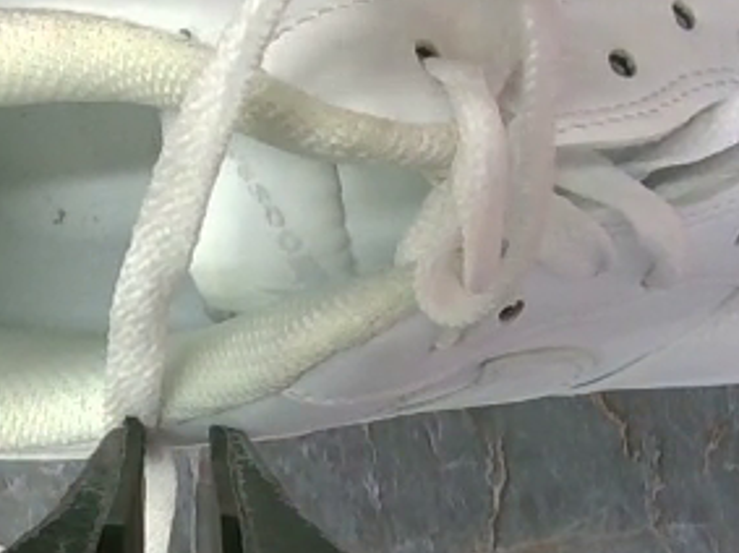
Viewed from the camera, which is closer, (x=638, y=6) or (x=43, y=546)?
(x=43, y=546)

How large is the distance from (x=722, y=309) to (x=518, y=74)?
0.072 meters

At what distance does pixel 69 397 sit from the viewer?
146 millimetres

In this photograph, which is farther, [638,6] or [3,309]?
[3,309]

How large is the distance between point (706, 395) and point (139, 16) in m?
0.166

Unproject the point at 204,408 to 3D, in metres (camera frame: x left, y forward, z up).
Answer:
(0.022, 0.137, -0.018)

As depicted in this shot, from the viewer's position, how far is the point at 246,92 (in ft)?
0.365

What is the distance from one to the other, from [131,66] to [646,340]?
0.095 meters

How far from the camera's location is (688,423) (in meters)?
0.244

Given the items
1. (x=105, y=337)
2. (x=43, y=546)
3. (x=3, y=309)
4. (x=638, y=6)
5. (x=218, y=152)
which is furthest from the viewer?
(x=3, y=309)

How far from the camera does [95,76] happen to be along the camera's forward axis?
128 millimetres

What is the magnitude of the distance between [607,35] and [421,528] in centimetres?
14.8

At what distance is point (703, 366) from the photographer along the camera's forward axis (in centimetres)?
19.1

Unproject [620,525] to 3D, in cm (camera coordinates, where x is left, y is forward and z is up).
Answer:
(-5.7, 24.9, -5.8)

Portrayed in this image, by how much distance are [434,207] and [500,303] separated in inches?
0.52

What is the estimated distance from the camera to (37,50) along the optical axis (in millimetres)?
128

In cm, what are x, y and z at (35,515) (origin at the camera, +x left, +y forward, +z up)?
(8.3, 24.3, -6.0)

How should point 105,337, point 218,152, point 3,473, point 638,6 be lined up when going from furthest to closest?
point 3,473 > point 105,337 > point 638,6 > point 218,152

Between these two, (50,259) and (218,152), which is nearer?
(218,152)

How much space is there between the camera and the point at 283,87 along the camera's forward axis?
11.2 centimetres

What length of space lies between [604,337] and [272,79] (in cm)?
7.5

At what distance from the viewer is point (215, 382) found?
0.134 meters

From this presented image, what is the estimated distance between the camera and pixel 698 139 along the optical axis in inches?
5.22
